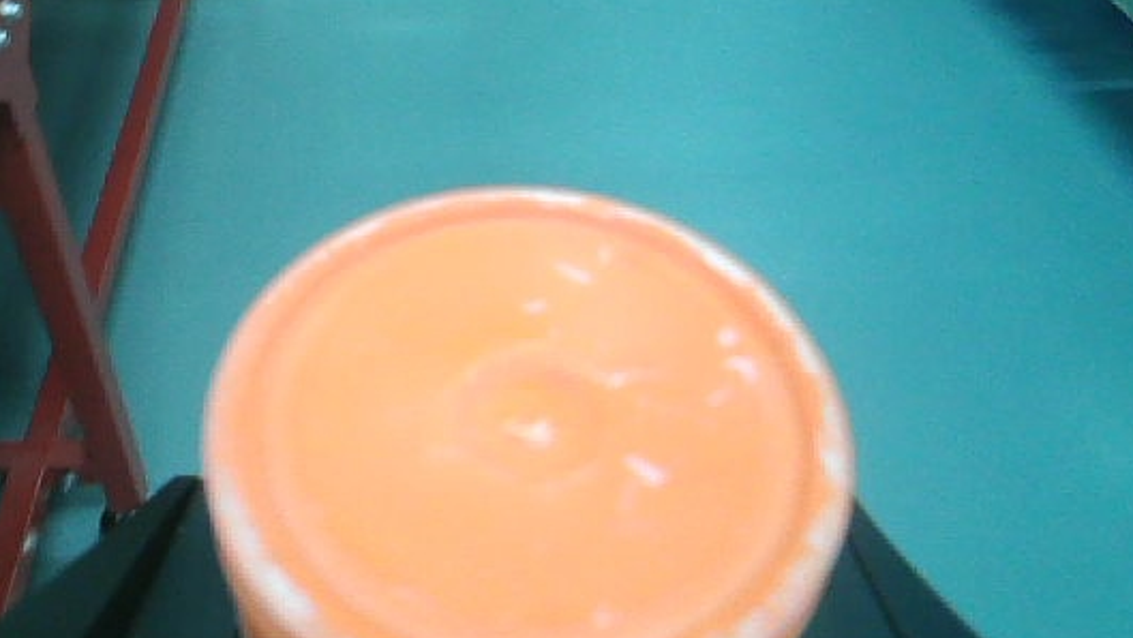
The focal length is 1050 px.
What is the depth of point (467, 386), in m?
0.090
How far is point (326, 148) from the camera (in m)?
1.829
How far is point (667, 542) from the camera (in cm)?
8.0
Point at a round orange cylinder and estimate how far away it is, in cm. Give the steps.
Location: (532, 439)
Opposite edges: (206, 494), (851, 494)
Size in the image = 851 - 206 = 645 px
Actual size: about 5.2 cm
Depth = focal length * actual size / size in the image = 1050 * 5.2 / 645 = 8.5 cm
